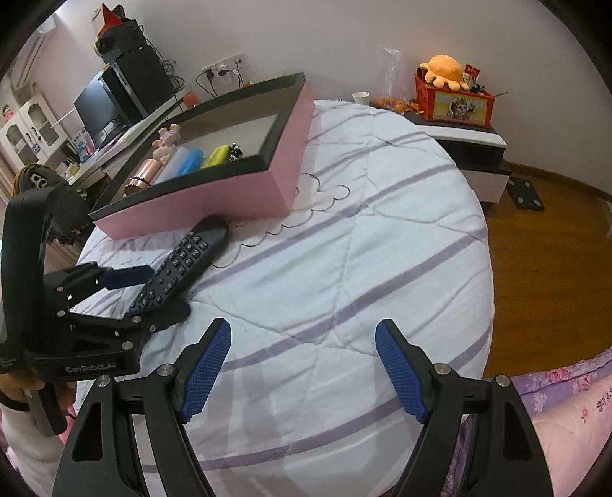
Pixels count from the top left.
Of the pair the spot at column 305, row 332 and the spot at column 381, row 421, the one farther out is the spot at column 305, row 332.
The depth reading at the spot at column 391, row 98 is 792 millimetres.
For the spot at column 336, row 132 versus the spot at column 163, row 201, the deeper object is the spot at column 336, row 132.
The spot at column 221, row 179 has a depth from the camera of 160 millimetres.
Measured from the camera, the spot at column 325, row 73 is 822 millimetres away.
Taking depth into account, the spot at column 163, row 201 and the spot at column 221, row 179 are 73 millimetres apart.
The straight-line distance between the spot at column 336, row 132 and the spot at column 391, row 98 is 868 millimetres.
